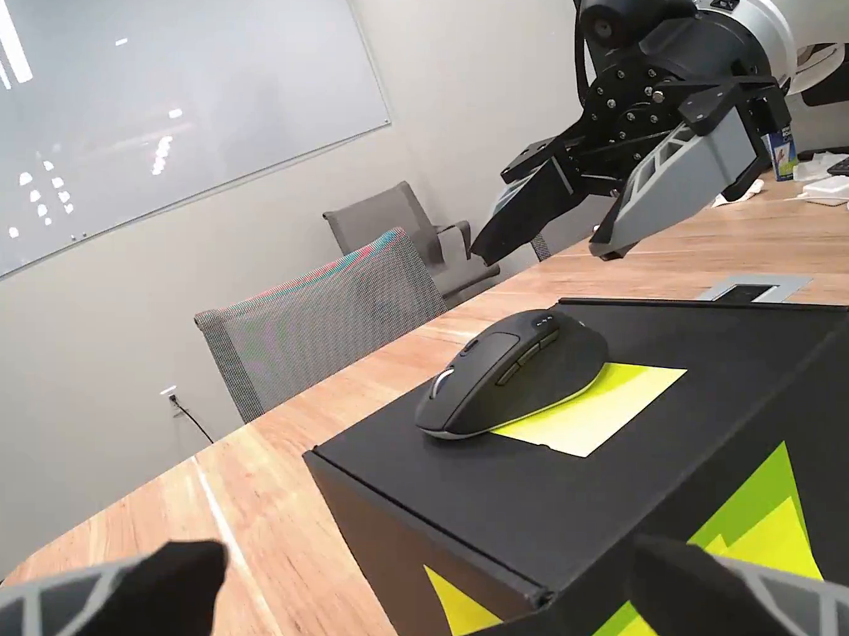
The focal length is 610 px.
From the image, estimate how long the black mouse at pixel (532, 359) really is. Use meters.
It comes to about 0.103 m.
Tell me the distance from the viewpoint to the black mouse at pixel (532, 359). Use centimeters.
It's roughly 29.9 cm from the lens.
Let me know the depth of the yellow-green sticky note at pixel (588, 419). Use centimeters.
Looks like 27.6 cm.
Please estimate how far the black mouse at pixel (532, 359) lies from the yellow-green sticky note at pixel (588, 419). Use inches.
Somewhere around 1.7 in.
